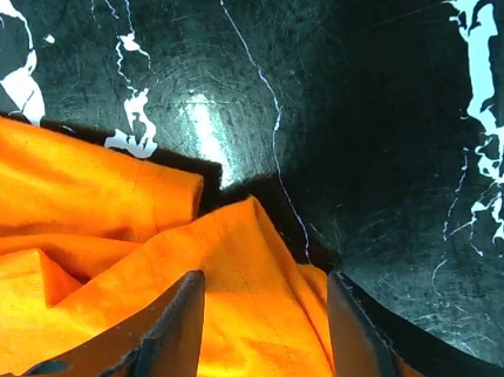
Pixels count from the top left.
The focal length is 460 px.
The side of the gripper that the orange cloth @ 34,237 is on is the left.
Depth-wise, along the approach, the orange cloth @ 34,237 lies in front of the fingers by 23 mm.
